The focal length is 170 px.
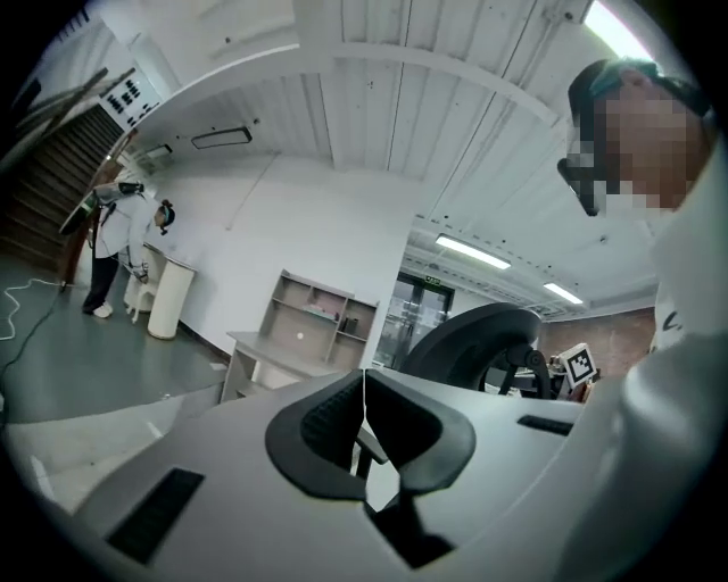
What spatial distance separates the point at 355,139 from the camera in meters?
1.463

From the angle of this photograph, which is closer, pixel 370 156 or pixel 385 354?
pixel 370 156

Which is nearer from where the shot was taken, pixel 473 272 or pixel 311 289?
pixel 311 289

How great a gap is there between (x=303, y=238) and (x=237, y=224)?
864 mm

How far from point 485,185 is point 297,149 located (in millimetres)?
2255

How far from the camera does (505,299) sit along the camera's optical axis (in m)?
3.347

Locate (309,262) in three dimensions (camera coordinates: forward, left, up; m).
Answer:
(1.505, 0.480, 0.232)

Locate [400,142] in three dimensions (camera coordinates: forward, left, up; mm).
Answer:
(1368, -372, 1426)

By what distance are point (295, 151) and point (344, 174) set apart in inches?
32.06

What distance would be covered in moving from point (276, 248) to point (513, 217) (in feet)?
8.947

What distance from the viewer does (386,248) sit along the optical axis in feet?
5.021

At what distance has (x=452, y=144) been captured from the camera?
1.203 meters

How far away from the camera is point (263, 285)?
1.461 m

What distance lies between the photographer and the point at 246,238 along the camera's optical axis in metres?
1.564

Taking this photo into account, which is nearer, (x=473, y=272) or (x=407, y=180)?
(x=407, y=180)

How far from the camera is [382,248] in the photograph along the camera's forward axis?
1530 millimetres

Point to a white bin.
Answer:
[172,297]

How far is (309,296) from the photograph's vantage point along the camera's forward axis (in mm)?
1383
